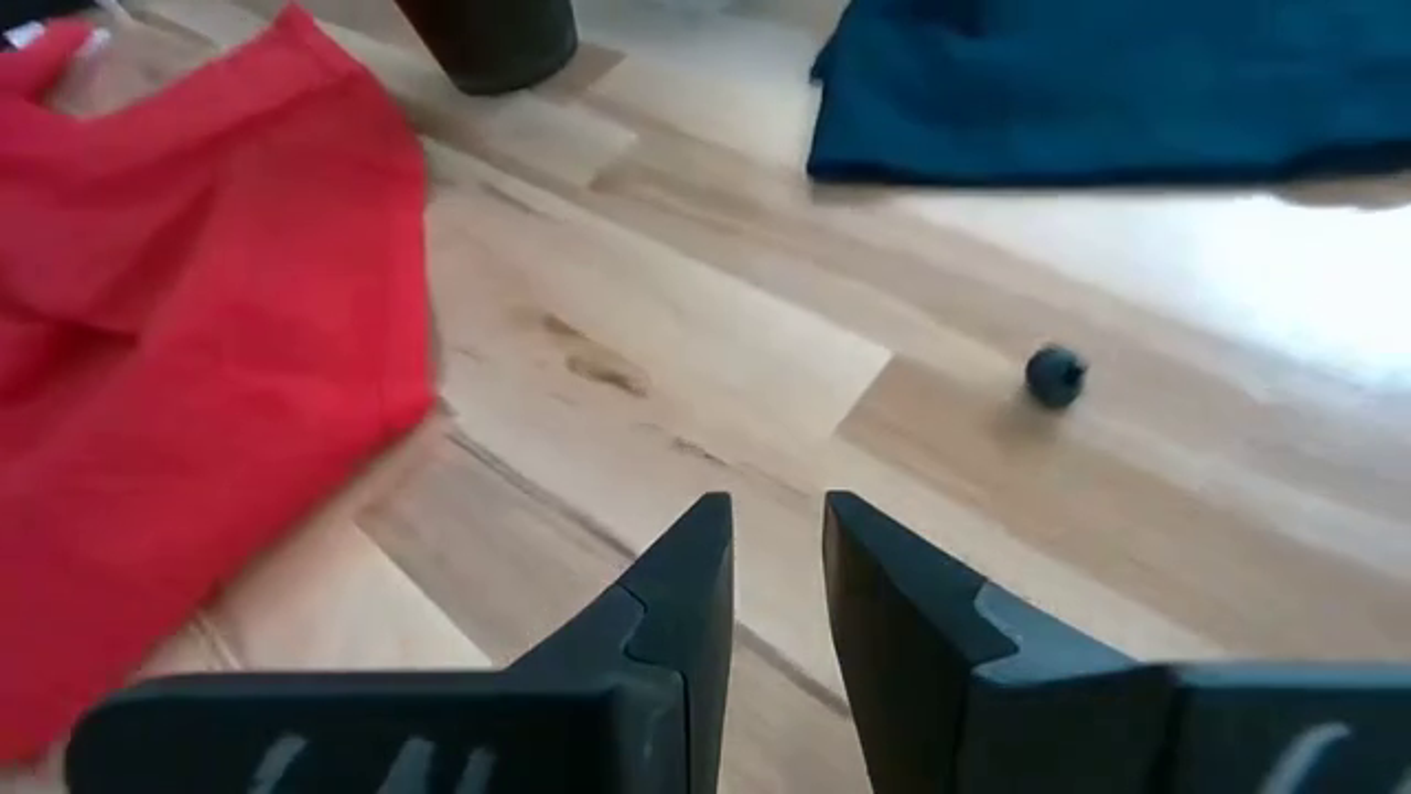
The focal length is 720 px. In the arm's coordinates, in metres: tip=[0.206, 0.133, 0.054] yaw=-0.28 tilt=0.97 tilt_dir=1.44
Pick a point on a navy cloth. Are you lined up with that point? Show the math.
Navy cloth: at (986, 91)
Spot straight below the gripper: (828, 643)
Gap right in the picture ≈ 0.074 m
Gap up in the picture ≈ 0.192 m
Picture right, in the arm's axes = (cos(yaw), sin(yaw)) = (cos(-0.28), sin(-0.28)) = (0.961, -0.276)
Picture up, in the arm's axes = (-sin(yaw), cos(yaw)) = (0.276, 0.961)
Move = gap right * picture right + gap up * picture up = 0.074 * (0.961, -0.276) + 0.192 * (0.276, 0.961) = (0.124, 0.164) m
New position = tip + move = (0.206, 0.133) + (0.124, 0.164) = (0.330, 0.297) m
Distance to move = sqrt(0.124^2 + 0.164^2) = 0.206 m
Lined up (within 0.02 m)? 0.206 >= 0.02, so no
